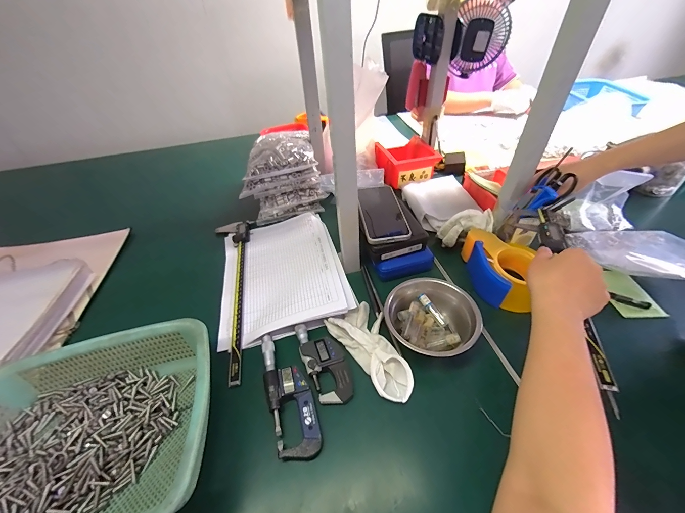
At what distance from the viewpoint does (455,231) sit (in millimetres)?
543

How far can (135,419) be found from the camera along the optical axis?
359 millimetres

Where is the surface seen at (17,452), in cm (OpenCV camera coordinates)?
(-37.8, 22.8, 33.6)

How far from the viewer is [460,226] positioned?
1.774 ft

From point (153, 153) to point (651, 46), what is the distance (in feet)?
8.692

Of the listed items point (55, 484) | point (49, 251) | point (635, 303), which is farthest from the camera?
point (49, 251)

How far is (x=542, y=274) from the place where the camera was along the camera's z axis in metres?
0.344

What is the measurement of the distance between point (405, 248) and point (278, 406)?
0.310 m

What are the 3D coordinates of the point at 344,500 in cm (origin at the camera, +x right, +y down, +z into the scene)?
(0.5, 60.6, 71.6)

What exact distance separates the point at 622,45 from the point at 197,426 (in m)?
2.587

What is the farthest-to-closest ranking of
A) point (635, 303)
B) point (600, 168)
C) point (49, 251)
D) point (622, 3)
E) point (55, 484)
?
point (622, 3), point (49, 251), point (600, 168), point (635, 303), point (55, 484)

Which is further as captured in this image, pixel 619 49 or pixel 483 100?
pixel 619 49

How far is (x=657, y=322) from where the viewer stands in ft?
1.407

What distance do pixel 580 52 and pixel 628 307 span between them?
0.375 m

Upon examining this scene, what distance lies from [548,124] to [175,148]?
3.581 ft

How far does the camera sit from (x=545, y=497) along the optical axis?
0.189 metres

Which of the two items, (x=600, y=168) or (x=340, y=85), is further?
(x=600, y=168)

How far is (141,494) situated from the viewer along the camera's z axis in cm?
31.6

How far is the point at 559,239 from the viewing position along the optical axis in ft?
1.341

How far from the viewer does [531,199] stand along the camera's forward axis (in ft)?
1.524

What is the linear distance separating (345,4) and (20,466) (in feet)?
1.979

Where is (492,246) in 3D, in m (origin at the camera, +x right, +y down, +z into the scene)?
(0.252, -0.018, 0.485)
